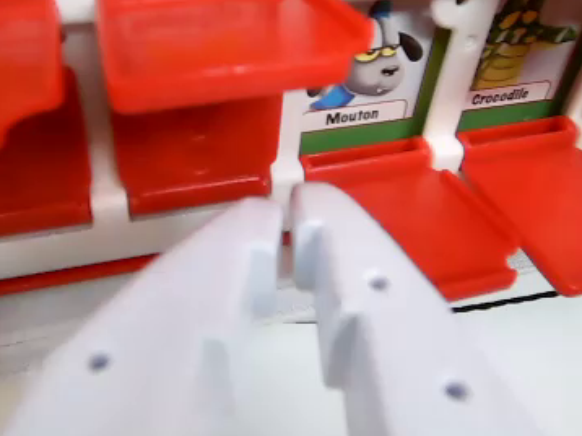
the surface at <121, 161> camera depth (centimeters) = 8.8
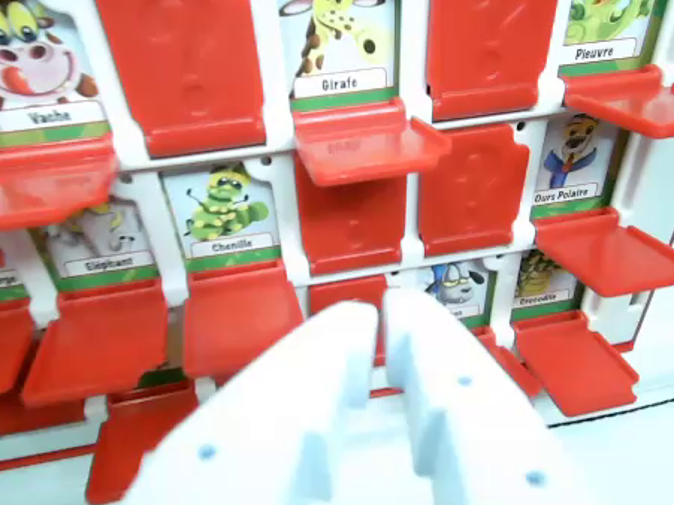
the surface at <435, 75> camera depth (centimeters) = 11.3
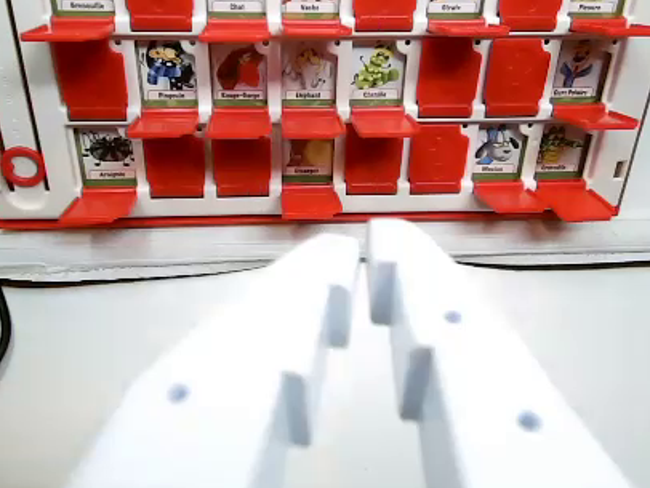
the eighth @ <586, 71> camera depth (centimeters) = 26.0
